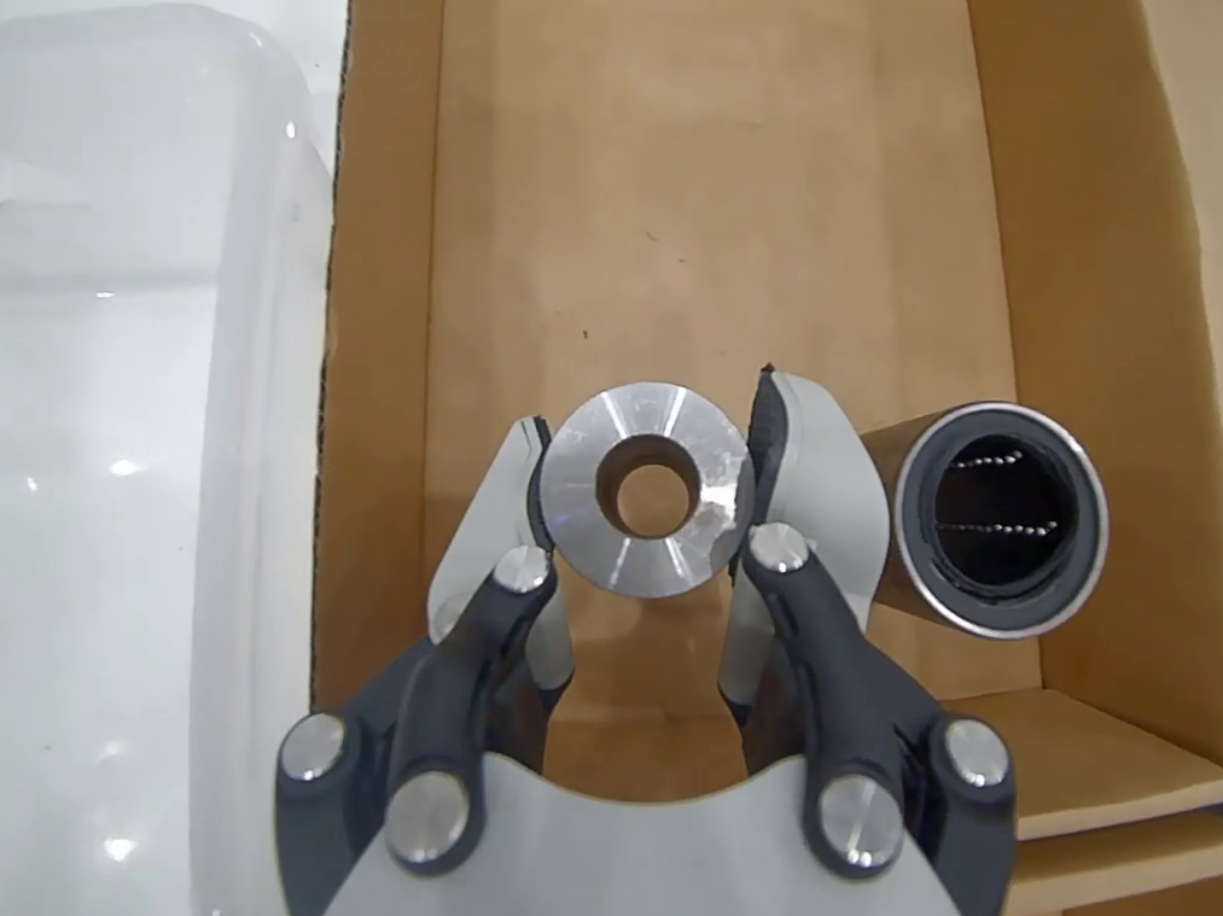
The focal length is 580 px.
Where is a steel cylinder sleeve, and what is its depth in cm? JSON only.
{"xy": [999, 512], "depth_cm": 14.1}
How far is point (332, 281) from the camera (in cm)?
12.1
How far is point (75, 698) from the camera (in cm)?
16.5
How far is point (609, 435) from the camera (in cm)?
10.8
